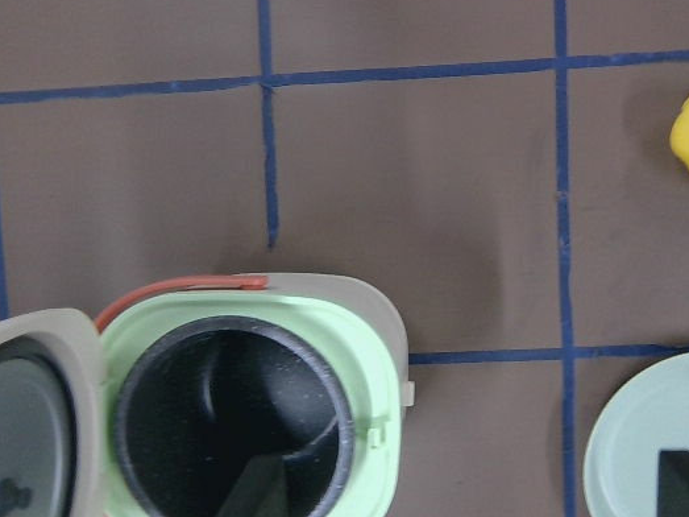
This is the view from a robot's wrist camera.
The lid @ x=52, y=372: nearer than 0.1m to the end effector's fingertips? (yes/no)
No.
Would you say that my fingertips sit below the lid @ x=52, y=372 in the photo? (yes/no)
Yes.
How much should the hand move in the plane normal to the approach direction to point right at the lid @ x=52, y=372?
0.218m to the left and 0.029m down.
